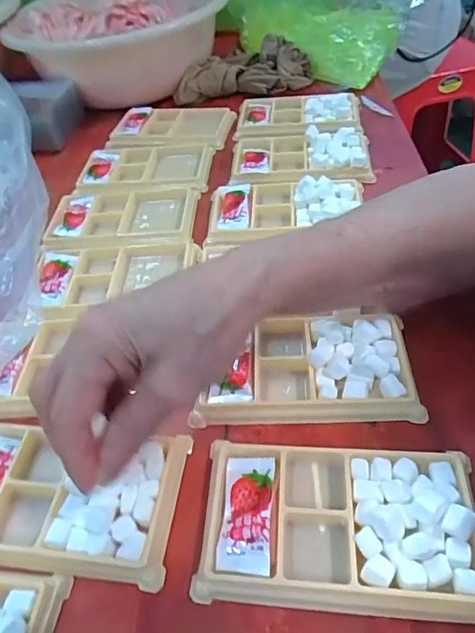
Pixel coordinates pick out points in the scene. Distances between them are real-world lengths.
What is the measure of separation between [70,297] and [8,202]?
0.429 feet

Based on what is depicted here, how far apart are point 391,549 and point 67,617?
0.515ft

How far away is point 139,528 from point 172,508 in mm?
20

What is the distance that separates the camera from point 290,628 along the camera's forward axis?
223mm

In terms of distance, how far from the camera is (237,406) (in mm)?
291

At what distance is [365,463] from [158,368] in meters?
0.127

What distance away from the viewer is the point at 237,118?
1.861 ft

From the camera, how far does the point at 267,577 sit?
226 millimetres

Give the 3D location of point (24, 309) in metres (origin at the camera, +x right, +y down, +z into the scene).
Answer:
(-0.159, -0.005, 0.356)

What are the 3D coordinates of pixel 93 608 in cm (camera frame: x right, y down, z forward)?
(-6.9, 14.0, 23.5)

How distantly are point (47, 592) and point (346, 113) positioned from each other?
0.495 m

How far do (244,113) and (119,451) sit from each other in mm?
452

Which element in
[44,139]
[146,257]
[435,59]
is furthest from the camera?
[435,59]

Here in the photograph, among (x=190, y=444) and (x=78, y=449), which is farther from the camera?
(x=190, y=444)

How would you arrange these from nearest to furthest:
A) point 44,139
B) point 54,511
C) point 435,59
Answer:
point 54,511 < point 44,139 < point 435,59

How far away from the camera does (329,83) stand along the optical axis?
584 mm

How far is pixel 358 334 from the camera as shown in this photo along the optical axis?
312 millimetres

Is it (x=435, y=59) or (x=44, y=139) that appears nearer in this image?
(x=44, y=139)

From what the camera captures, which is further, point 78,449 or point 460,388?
point 460,388

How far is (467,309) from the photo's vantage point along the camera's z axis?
0.331 m

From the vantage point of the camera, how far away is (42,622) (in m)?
0.226

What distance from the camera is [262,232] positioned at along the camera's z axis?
40.0cm

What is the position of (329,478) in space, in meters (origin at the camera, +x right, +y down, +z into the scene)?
(0.051, 0.088, 0.267)
